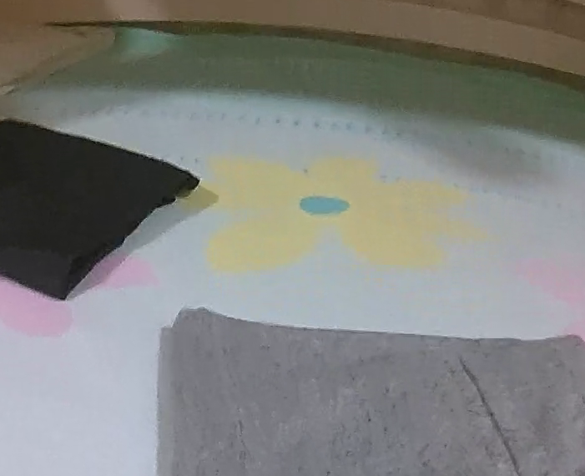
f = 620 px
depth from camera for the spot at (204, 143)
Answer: Around 723mm
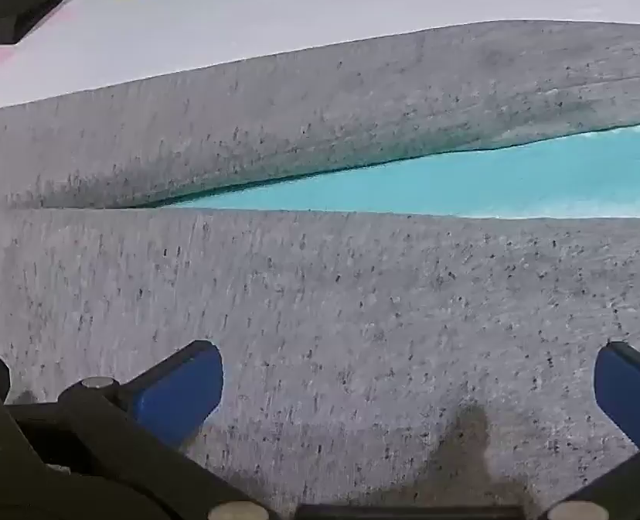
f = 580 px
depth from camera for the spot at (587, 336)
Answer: Around 198mm
